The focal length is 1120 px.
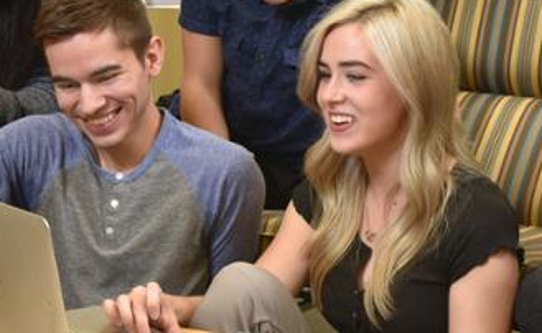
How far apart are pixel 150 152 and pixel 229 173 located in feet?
0.44

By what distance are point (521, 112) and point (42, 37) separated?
130 centimetres

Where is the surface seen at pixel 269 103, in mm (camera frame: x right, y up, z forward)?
(-3, 140, 2474)

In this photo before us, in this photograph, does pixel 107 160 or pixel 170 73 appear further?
pixel 170 73

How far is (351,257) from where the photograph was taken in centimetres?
175

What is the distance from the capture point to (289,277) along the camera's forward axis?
1783 mm

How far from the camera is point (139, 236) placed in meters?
1.80

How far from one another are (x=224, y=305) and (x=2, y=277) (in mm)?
396

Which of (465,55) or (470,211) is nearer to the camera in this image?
(470,211)

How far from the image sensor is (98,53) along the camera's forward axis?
5.81ft

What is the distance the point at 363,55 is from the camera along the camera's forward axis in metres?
1.73

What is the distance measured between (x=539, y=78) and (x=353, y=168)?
1.00 metres

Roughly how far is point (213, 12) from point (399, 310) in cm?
109

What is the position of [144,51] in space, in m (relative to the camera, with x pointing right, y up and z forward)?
(-0.21, 0.19, 1.85)

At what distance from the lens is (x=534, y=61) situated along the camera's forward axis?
2640mm

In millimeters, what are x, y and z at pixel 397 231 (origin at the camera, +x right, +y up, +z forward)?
(193, -99, 1694)

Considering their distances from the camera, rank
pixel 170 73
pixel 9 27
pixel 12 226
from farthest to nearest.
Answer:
1. pixel 170 73
2. pixel 9 27
3. pixel 12 226

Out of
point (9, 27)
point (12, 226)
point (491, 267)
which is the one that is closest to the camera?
point (12, 226)

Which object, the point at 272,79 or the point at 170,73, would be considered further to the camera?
the point at 170,73

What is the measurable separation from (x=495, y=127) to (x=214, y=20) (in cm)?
72

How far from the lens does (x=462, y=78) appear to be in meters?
2.81

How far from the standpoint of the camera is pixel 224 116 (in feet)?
8.48

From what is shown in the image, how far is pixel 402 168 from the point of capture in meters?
1.73
